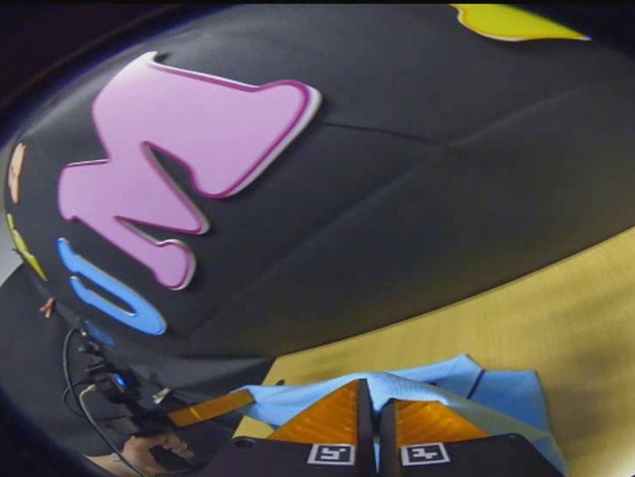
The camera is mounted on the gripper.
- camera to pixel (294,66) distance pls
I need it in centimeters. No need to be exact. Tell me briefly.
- The distance between the lens and pixel (294,66) is 18 centimeters.
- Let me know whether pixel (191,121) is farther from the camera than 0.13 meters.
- yes
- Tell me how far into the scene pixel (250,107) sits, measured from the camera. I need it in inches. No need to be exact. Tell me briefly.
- From the lens, pixel (250,107) is about 8 inches away.
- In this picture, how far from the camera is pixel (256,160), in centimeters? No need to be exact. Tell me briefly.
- Pixel (256,160) is at a depth of 25 centimeters.
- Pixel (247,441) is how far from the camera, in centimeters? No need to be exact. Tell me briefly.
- The depth of pixel (247,441) is 6 centimeters.
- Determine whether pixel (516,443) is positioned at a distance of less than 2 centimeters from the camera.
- no
